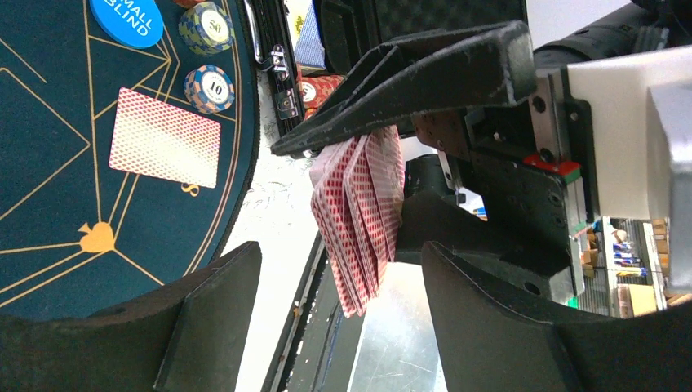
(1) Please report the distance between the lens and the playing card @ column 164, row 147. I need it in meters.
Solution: 0.285 m
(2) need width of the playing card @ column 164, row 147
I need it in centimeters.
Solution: 8.6 cm
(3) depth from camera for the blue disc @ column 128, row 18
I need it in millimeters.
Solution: 264 mm
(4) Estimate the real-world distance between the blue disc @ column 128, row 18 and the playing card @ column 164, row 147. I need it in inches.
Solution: 3.9 in
